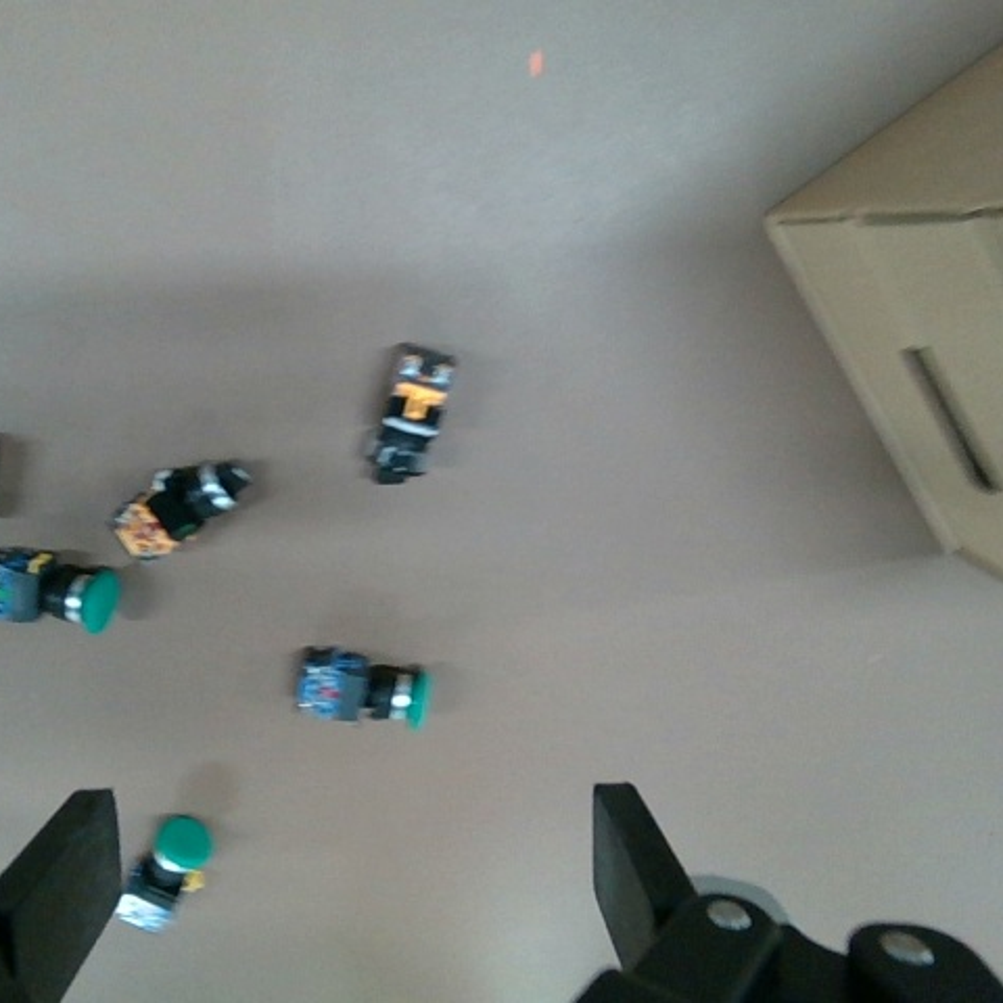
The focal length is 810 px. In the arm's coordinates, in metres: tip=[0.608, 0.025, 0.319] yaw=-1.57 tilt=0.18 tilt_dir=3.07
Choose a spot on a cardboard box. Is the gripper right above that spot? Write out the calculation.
Cardboard box: at (928, 251)
Going straight down, the gripper lands at: (391, 456)
Offset right in the image ≈ 0.214 m
Offset up in the image ≈ 0.104 m
Image right, in the arm's axes = (cos(yaw), sin(yaw)) = (cos(-1.57), sin(-1.57)) = (0.001, -1.000)
Image up, in the arm's axes = (-sin(yaw), cos(yaw)) = (1.000, 0.001)
Move = offset right × image right + offset up × image up = 0.214 × (0.001, -1.000) + 0.104 × (1.000, 0.001) = (0.104, -0.214) m
Target = tip + move = (0.608, 0.025) + (0.104, -0.214) = (0.712, -0.189) m
Length of the move = √(0.104² + (-0.214)²) = 0.238 m
Lined up (within 0.02 m)? 0.238 ≥ 0.02, so no
